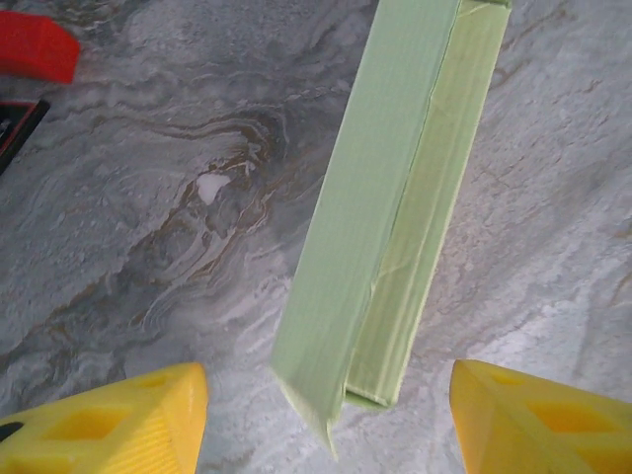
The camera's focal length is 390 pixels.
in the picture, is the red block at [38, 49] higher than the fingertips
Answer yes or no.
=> yes
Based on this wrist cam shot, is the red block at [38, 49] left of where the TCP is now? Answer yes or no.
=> yes
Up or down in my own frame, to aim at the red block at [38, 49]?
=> up
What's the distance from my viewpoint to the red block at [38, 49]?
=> 0.232 meters
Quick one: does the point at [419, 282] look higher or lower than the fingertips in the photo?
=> higher
